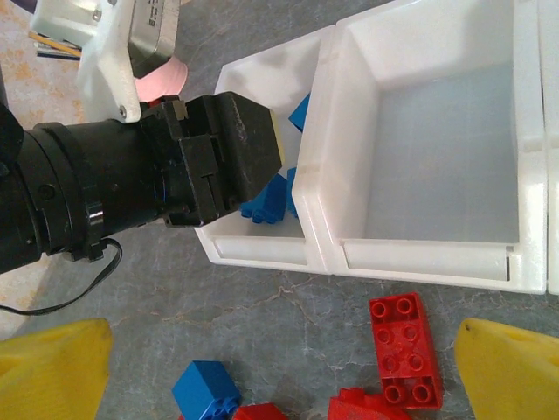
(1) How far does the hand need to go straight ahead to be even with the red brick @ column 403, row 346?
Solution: About 8 cm.
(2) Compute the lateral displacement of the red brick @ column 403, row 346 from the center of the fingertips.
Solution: 7 cm right.
